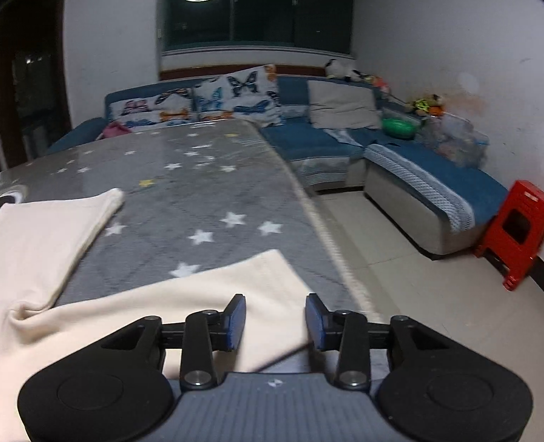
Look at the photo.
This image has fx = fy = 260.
3D distance between point (187, 17) and the blue sofa located at (399, 169): 2.4 m
depth separation the blue sofa located at (399, 169) to point (170, 67): 0.7 m
direct distance point (411, 274)–point (383, 96): 1.7 m
point (474, 288) range from camera: 1.0 m
point (292, 216) depth value: 0.3 m
point (409, 178) depth value: 1.2 m
depth at point (383, 96): 2.0 m
d(point (474, 288), point (409, 178)): 0.7 m
